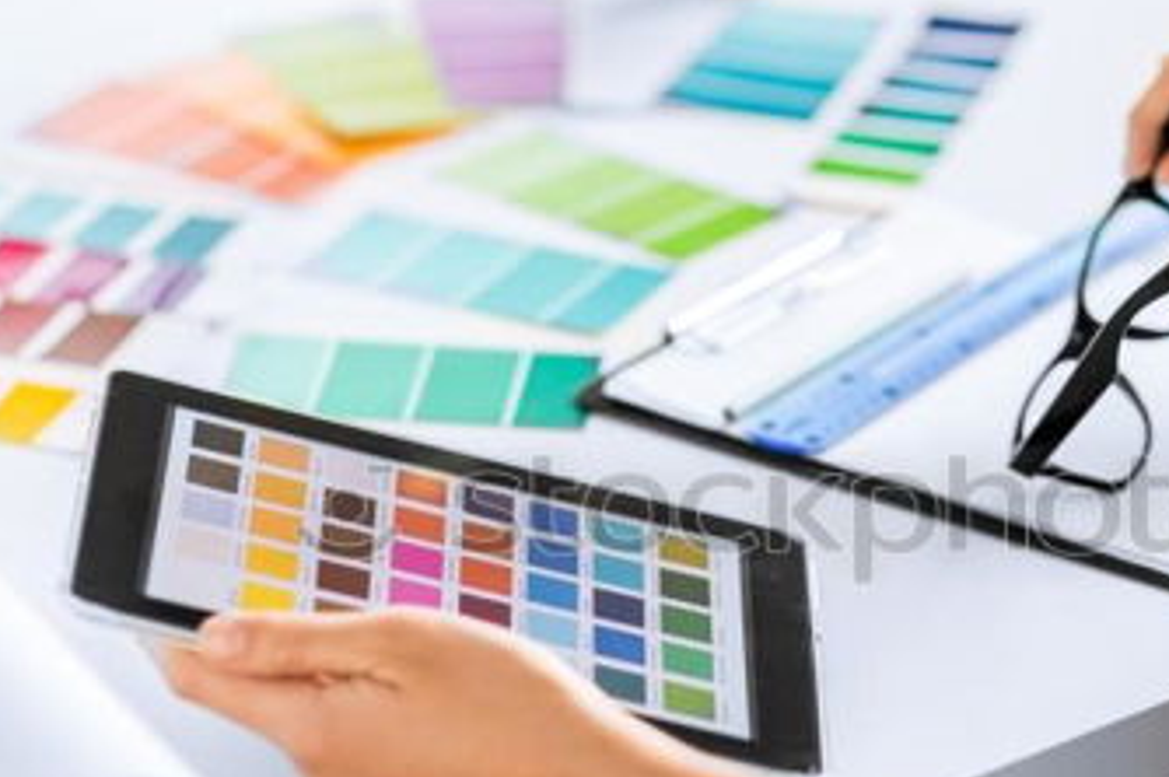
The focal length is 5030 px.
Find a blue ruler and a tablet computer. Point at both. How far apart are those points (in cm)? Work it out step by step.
Blue ruler: pixel (932, 344), depth ~ 150.3 cm
Tablet computer: pixel (449, 554), depth ~ 138.1 cm
Gap across the image ~ 14.9 cm
Depth gap = 150.3 - 138.1 = 12.2 cm
Straight-line distance = sqrt(gap across the image**2 + depth gap**2) = sqrt(14.9**2 + 12.2**2) = 19.3 cm
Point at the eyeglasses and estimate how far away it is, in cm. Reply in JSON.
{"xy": [1132, 302], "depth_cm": 144.9}
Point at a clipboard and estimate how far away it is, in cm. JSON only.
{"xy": [960, 362], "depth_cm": 149.9}
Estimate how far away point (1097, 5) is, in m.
1.738
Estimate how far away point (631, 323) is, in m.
1.525
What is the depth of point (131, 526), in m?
1.347
